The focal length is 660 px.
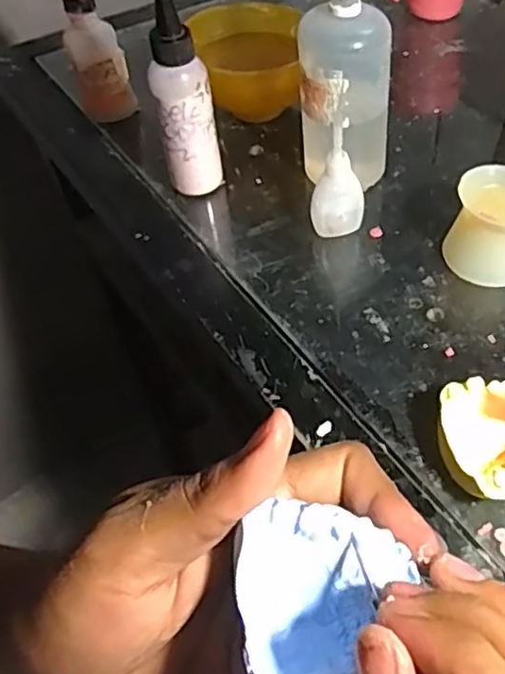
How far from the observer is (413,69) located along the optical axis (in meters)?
0.562

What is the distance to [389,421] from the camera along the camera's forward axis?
1.192ft

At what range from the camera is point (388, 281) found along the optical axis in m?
0.421

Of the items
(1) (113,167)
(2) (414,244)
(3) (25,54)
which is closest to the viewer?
(2) (414,244)

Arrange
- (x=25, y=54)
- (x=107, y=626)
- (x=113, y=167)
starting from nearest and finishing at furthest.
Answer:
1. (x=107, y=626)
2. (x=113, y=167)
3. (x=25, y=54)

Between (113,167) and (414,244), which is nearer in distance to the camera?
(414,244)

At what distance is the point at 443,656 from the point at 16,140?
0.719 m

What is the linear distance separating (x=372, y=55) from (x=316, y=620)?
324 millimetres

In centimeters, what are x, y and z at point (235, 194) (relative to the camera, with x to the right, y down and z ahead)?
(-1.0, -10.6, 48.3)

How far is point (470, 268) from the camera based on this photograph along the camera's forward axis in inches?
16.22

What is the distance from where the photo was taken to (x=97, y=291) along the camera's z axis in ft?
2.967

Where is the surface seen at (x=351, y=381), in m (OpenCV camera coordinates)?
(0.060, 0.025, 0.381)

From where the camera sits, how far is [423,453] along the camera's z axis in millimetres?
351

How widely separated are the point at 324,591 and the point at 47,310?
2.461 ft

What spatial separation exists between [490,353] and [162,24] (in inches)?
10.96

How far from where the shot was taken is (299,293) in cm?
42.3

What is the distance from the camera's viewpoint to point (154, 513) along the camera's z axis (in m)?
0.211

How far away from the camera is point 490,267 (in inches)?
16.03

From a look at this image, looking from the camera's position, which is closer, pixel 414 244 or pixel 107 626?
pixel 107 626

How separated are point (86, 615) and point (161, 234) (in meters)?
0.301

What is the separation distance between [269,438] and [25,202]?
27.03 inches

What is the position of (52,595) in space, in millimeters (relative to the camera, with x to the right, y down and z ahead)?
(-56, 74, 211)

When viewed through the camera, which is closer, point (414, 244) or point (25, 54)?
point (414, 244)
